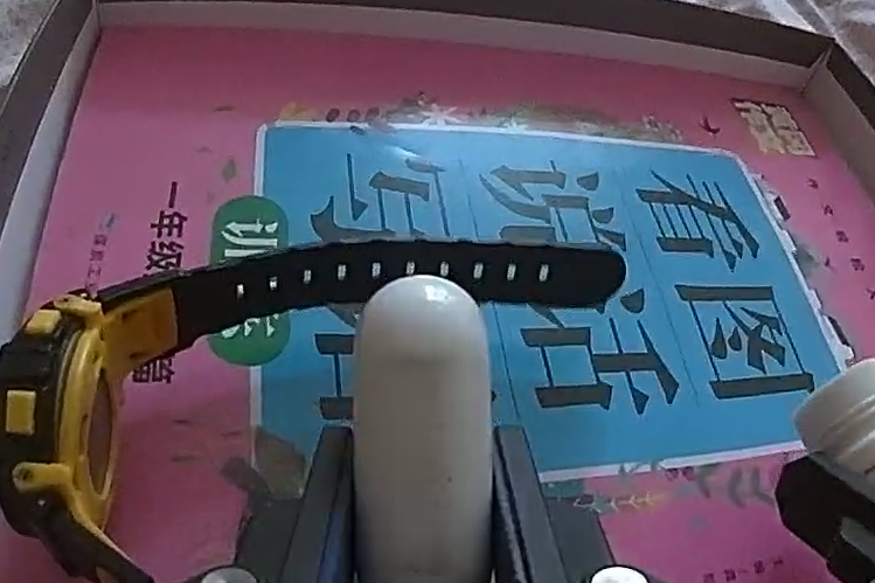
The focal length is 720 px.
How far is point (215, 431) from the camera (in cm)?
14.7
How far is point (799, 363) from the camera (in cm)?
18.9
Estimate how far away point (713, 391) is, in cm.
17.7
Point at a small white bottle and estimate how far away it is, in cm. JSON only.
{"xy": [423, 367], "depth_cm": 10.3}
